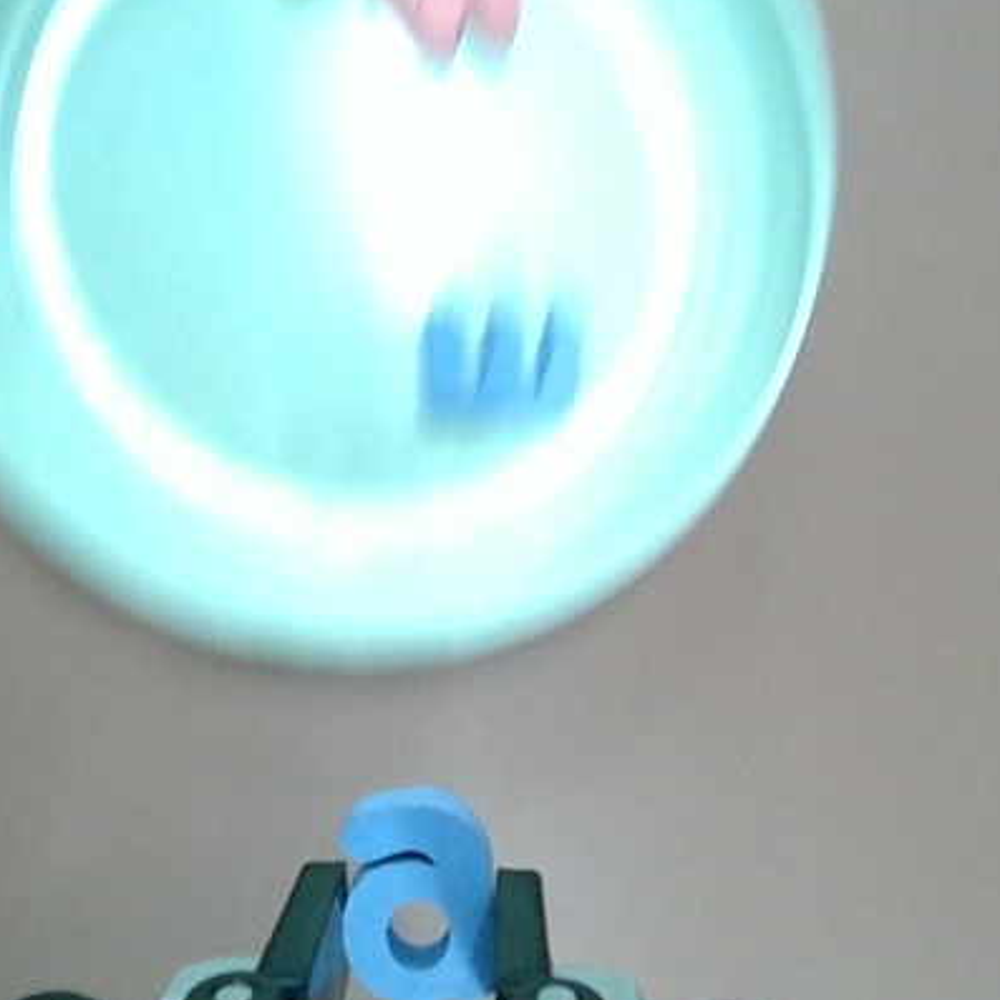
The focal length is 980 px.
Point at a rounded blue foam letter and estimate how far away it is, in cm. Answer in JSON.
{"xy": [419, 845], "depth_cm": 14.2}
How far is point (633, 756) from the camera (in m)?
0.25
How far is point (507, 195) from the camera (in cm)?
22.5
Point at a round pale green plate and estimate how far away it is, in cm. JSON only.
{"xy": [167, 207], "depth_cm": 21.4}
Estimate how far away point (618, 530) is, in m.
0.22
